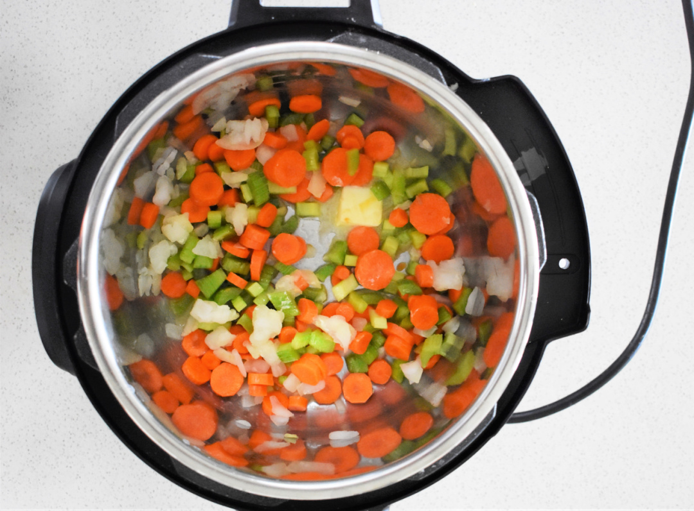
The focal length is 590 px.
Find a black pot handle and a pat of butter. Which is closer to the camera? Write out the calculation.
Black pot handle: at (549, 197), depth ≈ 32.9 cm
Pat of butter: at (359, 207), depth ≈ 37.0 cm
Comparison: 32.9 < 37.0
Closer: black pot handle
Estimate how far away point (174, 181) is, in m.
0.344
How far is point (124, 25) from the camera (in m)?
0.384
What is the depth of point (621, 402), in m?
0.413
